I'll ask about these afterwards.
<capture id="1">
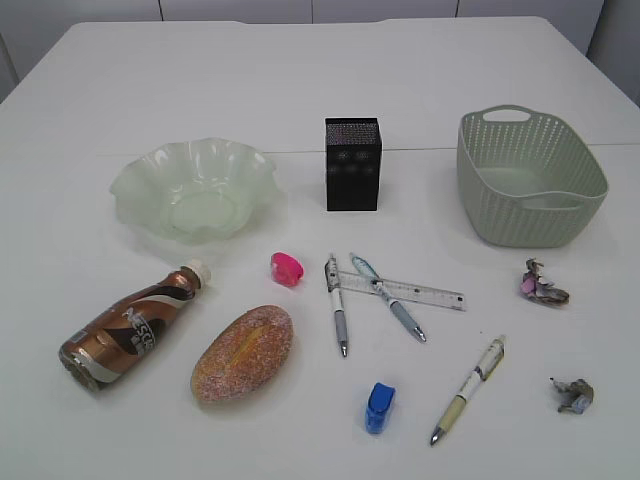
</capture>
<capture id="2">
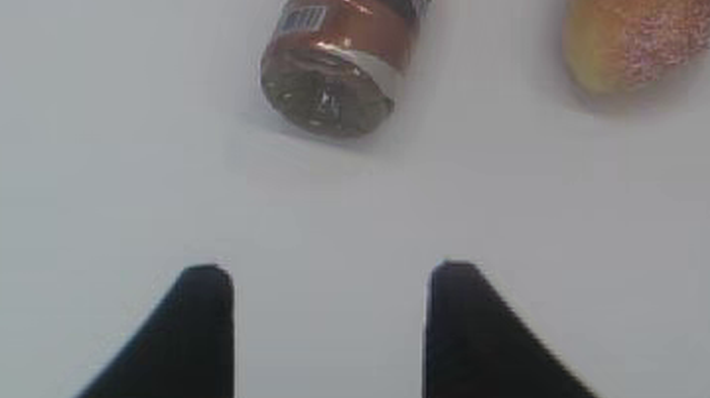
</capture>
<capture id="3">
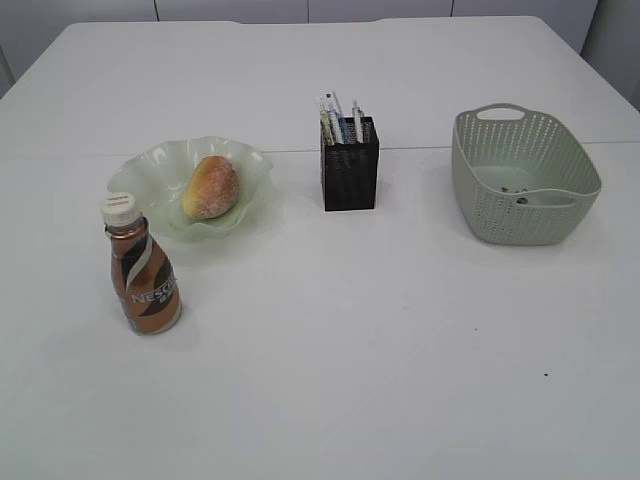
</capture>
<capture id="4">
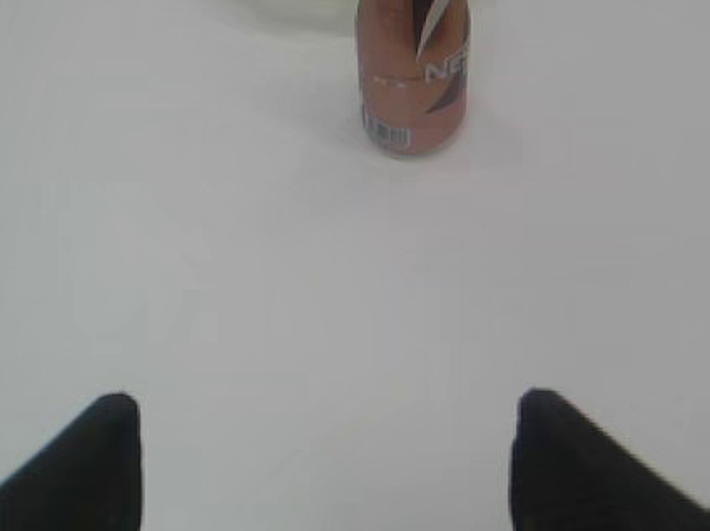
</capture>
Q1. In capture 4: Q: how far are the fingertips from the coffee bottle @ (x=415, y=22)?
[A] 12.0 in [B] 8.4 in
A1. A

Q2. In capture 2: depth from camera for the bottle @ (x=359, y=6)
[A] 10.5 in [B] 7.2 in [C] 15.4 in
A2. C

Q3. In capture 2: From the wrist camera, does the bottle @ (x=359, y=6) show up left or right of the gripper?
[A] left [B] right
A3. B

